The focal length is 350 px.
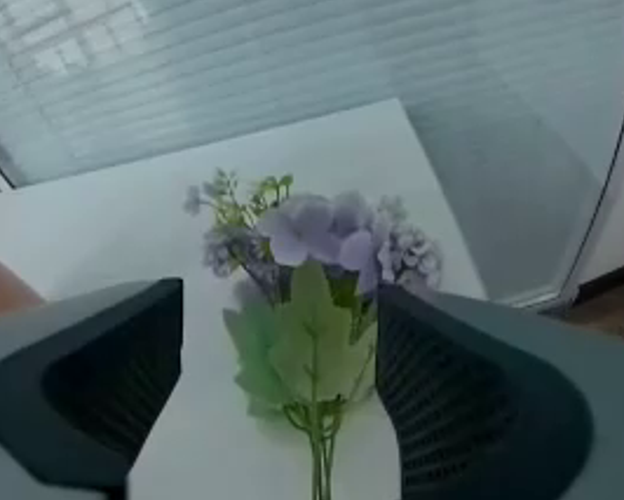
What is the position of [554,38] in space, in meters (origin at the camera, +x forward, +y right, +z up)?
(0.356, 0.325, 0.243)

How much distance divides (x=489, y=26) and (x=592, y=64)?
0.621 feet

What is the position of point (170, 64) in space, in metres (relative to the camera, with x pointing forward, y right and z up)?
(0.374, -0.178, 0.221)

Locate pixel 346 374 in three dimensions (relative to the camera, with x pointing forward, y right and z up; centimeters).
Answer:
(19.3, 1.8, -6.5)

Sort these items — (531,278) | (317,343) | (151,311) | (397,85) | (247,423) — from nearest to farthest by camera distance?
(151,311) → (317,343) → (247,423) → (397,85) → (531,278)

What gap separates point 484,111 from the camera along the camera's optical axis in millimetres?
442

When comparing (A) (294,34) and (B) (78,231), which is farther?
(B) (78,231)

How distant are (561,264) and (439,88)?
590mm

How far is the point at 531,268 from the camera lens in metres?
0.76

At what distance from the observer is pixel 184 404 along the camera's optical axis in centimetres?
25.8

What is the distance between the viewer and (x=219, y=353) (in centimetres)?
27.7

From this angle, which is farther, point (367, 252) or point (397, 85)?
point (397, 85)

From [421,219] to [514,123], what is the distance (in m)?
0.29

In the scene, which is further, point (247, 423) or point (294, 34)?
point (294, 34)

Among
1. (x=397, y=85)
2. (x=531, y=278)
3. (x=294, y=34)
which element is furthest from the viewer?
(x=531, y=278)

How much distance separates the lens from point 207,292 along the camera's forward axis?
1.023 ft

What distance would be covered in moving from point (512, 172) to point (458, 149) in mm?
119

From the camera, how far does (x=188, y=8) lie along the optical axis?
1.043 feet

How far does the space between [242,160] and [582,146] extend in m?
0.54

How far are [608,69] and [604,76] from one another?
0.01 meters

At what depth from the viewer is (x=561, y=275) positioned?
0.80 meters

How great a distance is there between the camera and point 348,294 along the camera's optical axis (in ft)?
0.63

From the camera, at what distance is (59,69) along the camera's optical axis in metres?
0.37
